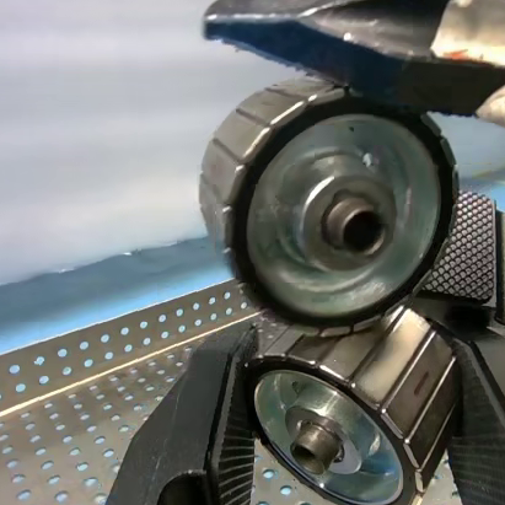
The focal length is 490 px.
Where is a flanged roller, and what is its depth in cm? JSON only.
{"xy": [328, 183], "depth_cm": 7.1}
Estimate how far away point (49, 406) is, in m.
0.322
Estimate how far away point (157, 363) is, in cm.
36.8
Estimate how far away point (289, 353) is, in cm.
7.8
